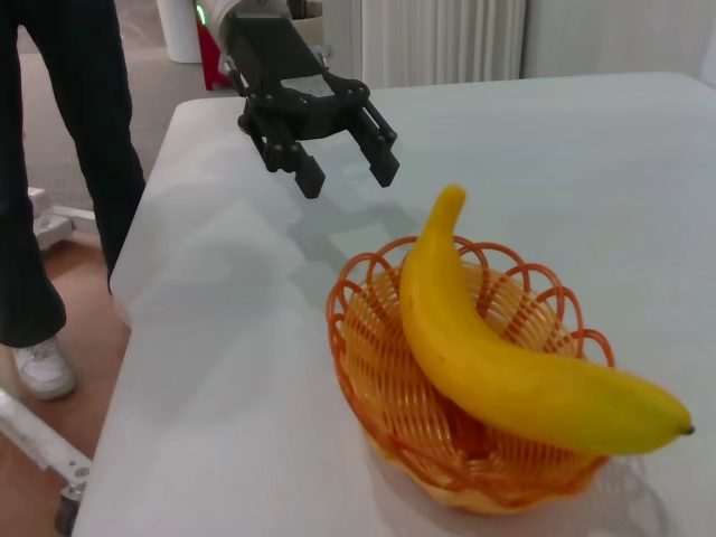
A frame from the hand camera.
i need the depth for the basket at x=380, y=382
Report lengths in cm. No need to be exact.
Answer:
33 cm
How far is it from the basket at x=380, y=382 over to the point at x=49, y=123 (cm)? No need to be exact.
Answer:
300 cm
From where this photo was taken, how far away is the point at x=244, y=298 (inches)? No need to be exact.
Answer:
17 in
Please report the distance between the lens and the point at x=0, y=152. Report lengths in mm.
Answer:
1267 mm
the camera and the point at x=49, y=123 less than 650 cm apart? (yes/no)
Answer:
yes
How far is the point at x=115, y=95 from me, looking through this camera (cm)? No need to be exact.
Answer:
136 cm
